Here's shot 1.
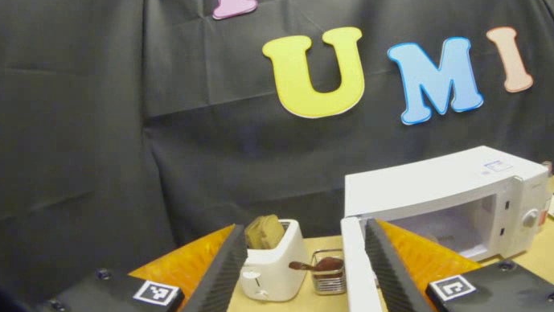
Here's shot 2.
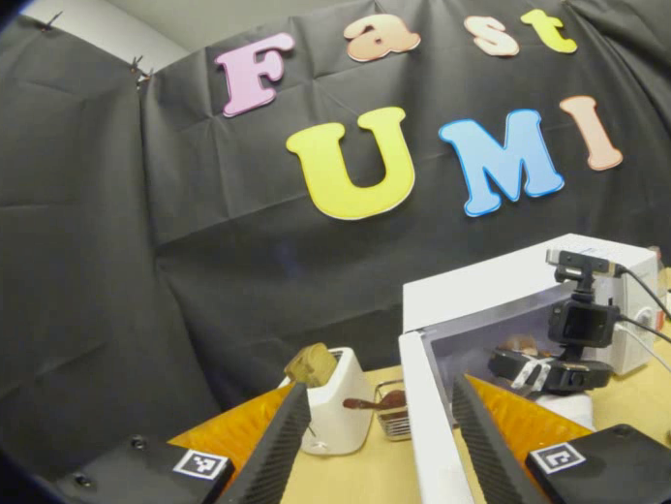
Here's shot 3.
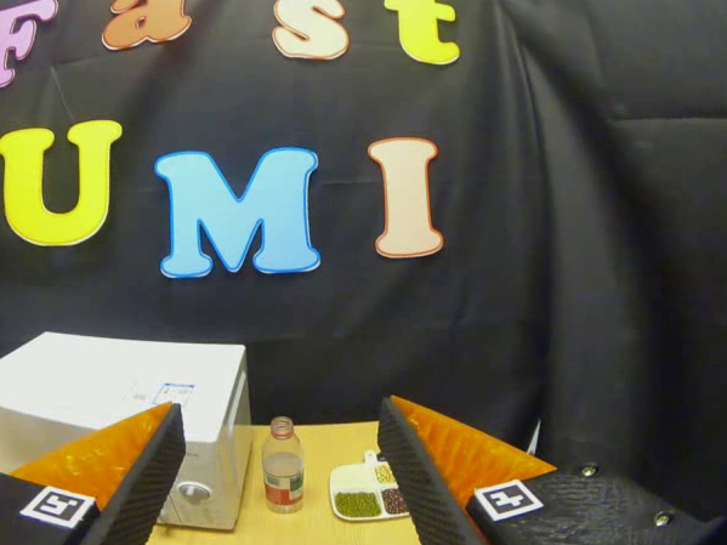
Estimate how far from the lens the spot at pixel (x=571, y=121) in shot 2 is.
Its depth is about 28.5 in.
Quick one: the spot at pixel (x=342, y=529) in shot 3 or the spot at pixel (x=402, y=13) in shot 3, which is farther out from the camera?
It would be the spot at pixel (x=402, y=13) in shot 3.
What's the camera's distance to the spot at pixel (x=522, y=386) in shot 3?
The depth is 38.4 in.
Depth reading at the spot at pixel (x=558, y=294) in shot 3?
Estimated at 31.6 in.
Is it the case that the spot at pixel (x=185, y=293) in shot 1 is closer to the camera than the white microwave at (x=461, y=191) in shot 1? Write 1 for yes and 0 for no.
1
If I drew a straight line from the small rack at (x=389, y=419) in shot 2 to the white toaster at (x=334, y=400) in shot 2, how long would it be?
That's roughly 4.8 in.
